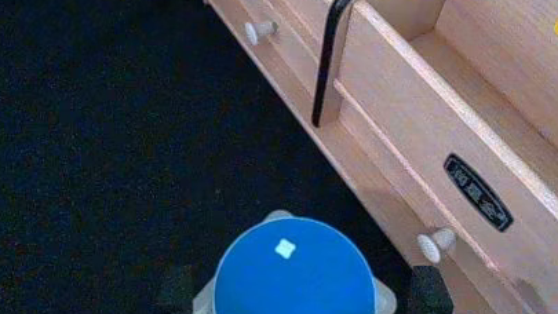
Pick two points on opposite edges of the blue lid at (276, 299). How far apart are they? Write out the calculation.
Real span ~ 5.2 cm
Edge pixels: (214, 299), (375, 299)
Span in pixels = 375 - 214 = 161 px
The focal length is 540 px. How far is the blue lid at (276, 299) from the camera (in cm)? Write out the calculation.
Depth = focal length * real span / span in pixels = 540 * 5.2 / 161 = 17.4 cm
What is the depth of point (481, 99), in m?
0.23
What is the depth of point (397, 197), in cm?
24.7
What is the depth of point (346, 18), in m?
0.21
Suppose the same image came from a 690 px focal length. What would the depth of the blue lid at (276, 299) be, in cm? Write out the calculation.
Depth = focal length * real span / span in pixels = 690 * 5.2 / 161 = 22.3 cm
